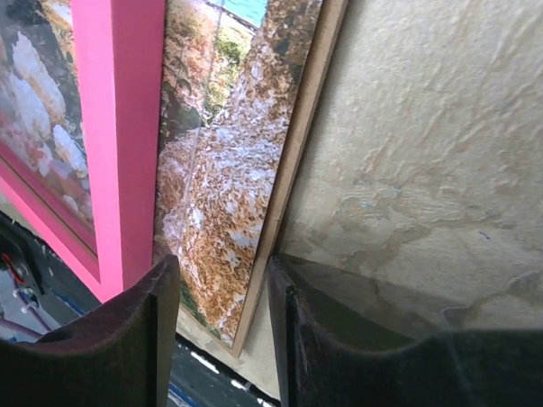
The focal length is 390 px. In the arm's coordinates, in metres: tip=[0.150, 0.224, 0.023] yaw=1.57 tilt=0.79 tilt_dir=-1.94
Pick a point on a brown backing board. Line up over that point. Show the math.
Brown backing board: pixel (277, 203)
Spot straight below the gripper: (238, 252)
Offset right in the image ≈ 0.015 m
Offset up in the image ≈ 0.030 m
Image right, in the arm's axes = (cos(yaw), sin(yaw)) = (cos(1.57), sin(1.57)) = (0.001, 1.000)
Image up, in the arm's axes = (-sin(yaw), cos(yaw)) = (-1.000, 0.001)
Move = offset right · image right + offset up · image up = 0.015 · (0.001, 1.000) + 0.030 · (-1.000, 0.001) = (-0.030, 0.015) m
New position = tip + move = (0.150, 0.224) + (-0.030, 0.015) = (0.120, 0.239) m
Distance to move = √((-0.030)² + 0.015²) = 0.034 m
Lined up to begin with (within 0.02 m)? 0.034 ≥ 0.02, so no
